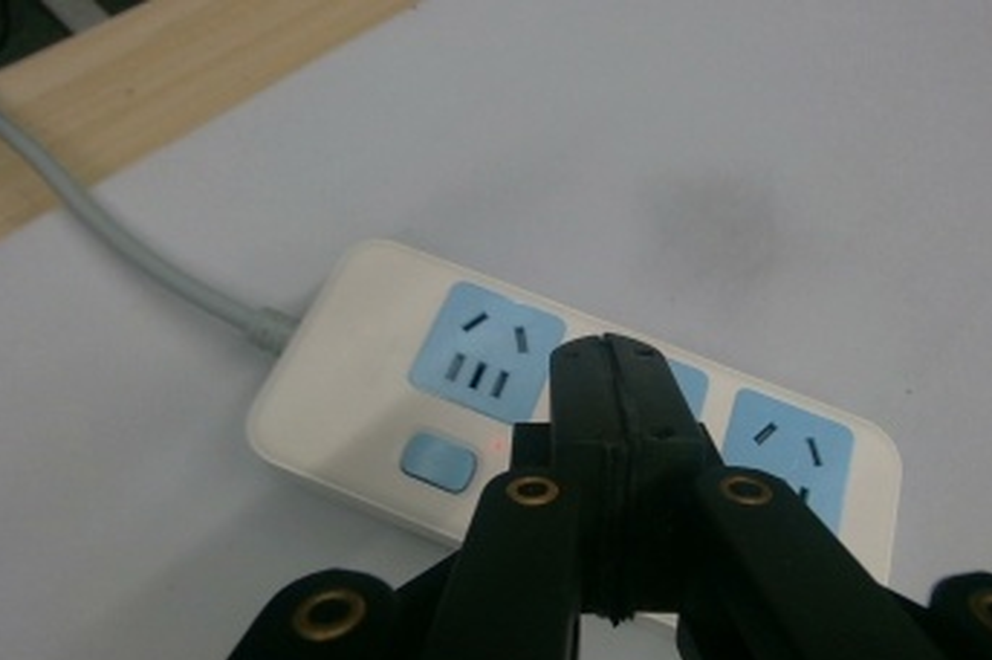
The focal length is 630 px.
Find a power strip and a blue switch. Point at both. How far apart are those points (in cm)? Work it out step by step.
Power strip: pixel (409, 374), depth ≈ 16.5 cm
Blue switch: pixel (438, 461), depth ≈ 15.7 cm
Difference in the image plane ≈ 2.3 cm
Depth difference = 16.5 - 15.7 = 0.8 cm
Distance = sqrt(difference in the image plane^2 + depth difference^2) = sqrt(2.3^2 + 0.8^2) = 2.4 cm
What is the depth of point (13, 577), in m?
0.16
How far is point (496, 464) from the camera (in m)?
0.16
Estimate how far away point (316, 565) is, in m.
0.17
